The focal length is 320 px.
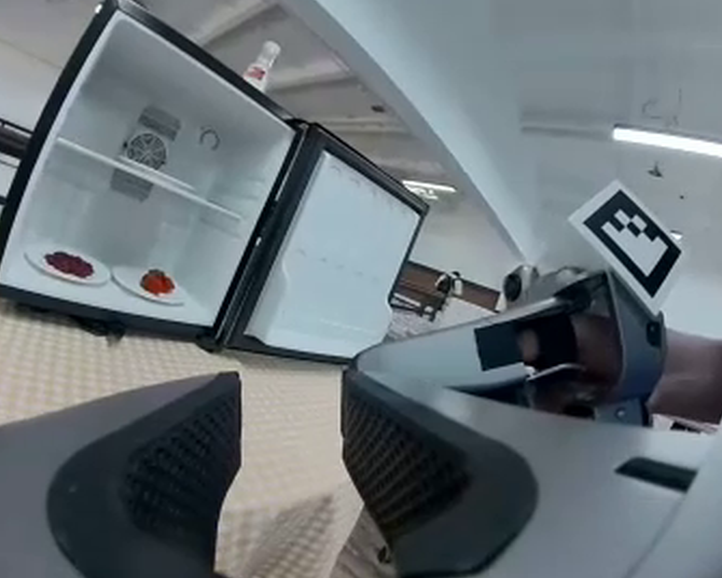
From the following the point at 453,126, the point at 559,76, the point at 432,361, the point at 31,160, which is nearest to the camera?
the point at 432,361

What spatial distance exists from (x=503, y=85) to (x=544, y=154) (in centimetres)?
147.5

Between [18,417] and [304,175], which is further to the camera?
[304,175]

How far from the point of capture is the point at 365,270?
76.8 cm

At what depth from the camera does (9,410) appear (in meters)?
0.221

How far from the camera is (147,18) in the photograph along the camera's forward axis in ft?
0.951

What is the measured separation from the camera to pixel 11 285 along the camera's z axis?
0.987 ft

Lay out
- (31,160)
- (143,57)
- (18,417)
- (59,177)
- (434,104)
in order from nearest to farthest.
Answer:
(18,417), (31,160), (143,57), (59,177), (434,104)

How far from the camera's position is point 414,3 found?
68.25 inches

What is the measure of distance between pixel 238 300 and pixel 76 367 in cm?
30.4

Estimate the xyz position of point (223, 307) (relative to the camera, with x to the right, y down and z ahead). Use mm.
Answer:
(-264, 43, 603)

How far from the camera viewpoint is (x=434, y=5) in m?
1.887

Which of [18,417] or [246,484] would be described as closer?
[18,417]

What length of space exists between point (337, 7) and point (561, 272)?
1859mm

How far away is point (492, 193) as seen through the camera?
141.41 inches

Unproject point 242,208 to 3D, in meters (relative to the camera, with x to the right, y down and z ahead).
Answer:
(-0.235, -0.158, 0.607)

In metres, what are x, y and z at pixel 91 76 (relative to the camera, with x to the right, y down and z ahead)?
(-0.482, -0.371, 0.375)

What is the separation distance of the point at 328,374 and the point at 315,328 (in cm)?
14.9

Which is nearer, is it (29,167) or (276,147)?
(29,167)

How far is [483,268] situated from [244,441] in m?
5.837

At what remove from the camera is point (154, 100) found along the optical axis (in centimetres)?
49.4

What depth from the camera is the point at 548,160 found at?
4308 mm

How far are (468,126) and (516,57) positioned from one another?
41.97 inches
